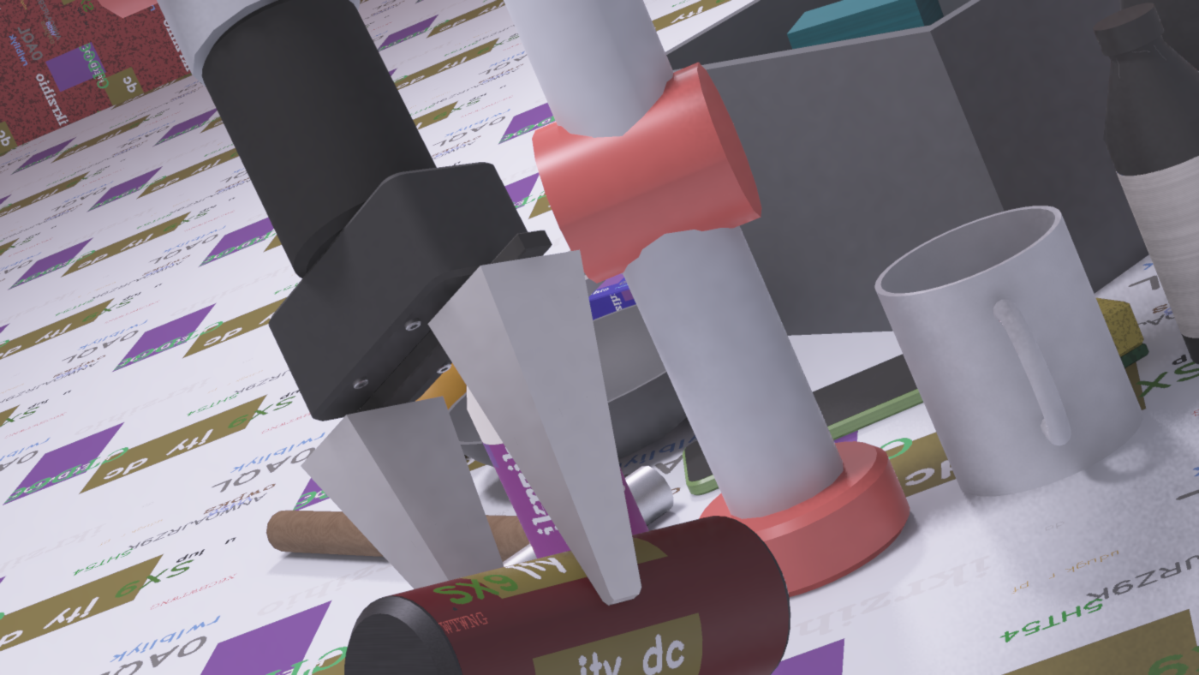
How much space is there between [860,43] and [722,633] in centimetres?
74.7

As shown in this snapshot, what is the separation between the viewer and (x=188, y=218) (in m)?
3.117

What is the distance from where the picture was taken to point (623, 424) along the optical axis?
1.617 meters

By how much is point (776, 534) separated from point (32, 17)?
126.87 inches

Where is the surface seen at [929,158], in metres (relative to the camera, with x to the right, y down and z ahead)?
(0.175, -0.095, 1.571)

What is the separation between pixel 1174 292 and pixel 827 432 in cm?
17.9

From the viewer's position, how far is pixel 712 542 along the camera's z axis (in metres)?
0.882

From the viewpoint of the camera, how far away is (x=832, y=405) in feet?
5.125

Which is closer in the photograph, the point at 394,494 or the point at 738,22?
the point at 394,494

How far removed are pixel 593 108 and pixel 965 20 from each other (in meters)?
0.299

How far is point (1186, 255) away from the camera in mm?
1380

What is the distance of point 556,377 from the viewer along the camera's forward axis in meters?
0.850

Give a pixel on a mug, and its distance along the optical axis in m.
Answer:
(1010, 351), 1.330 m

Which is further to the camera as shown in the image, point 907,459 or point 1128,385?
point 907,459

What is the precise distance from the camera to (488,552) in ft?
2.961

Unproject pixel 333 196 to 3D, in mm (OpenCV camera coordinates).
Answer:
(-80, -42, 888)

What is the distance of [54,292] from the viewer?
3.035m

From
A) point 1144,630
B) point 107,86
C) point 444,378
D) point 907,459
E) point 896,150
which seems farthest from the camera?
point 107,86
